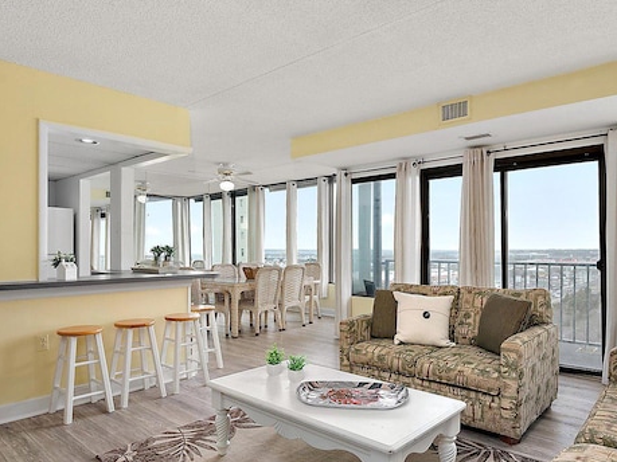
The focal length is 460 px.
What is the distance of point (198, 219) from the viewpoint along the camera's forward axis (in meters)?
11.4

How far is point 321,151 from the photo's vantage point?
5.52 m

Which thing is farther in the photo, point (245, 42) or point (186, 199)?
point (186, 199)

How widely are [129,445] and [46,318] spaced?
1303 millimetres

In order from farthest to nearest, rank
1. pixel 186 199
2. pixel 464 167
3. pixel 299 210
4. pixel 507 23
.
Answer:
pixel 186 199 > pixel 299 210 > pixel 464 167 > pixel 507 23

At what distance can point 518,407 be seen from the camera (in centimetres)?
289

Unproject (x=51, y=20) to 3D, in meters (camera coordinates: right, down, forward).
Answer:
(-1.57, -1.29, 2.77)

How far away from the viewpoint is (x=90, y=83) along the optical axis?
12.7ft

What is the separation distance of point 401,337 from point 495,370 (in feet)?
2.89

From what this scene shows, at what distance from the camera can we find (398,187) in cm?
596

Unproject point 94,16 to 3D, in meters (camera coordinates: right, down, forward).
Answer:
(-1.28, -1.28, 2.70)

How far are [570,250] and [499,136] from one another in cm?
140

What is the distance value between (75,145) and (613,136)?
5.32 metres

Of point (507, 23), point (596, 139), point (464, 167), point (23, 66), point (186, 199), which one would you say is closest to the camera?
point (507, 23)

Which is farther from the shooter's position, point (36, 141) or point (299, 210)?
point (299, 210)

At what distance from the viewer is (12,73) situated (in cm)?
344

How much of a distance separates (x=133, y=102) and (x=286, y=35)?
1.95m

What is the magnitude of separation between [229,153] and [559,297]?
4.66m

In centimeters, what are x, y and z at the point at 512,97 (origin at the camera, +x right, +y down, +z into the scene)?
(176, -115, 385)

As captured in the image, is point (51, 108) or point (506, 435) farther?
point (51, 108)

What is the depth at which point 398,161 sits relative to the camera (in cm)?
597

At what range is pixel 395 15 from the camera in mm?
2657

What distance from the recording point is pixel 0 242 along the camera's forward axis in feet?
11.1
